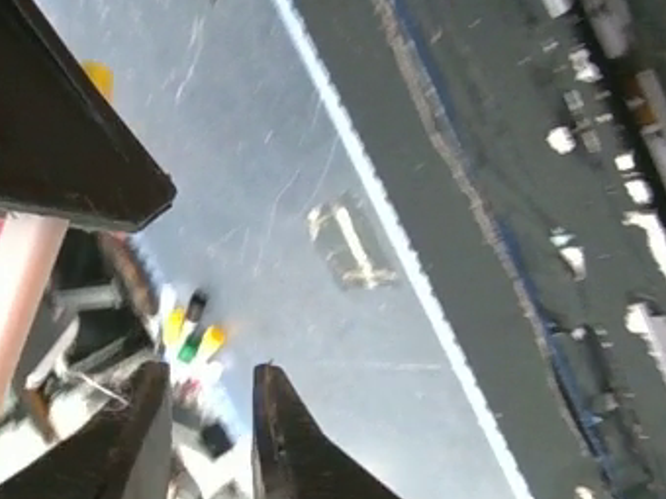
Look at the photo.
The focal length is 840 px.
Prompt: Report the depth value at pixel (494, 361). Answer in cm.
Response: About 34.1 cm from the camera.

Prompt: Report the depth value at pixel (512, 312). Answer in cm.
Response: About 31.7 cm from the camera.

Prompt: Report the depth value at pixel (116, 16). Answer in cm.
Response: About 47.2 cm from the camera.

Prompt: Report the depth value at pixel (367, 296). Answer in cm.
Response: About 39.9 cm from the camera.

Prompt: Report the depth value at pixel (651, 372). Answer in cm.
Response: About 28.0 cm from the camera.

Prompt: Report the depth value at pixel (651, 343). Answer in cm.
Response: About 27.3 cm from the camera.

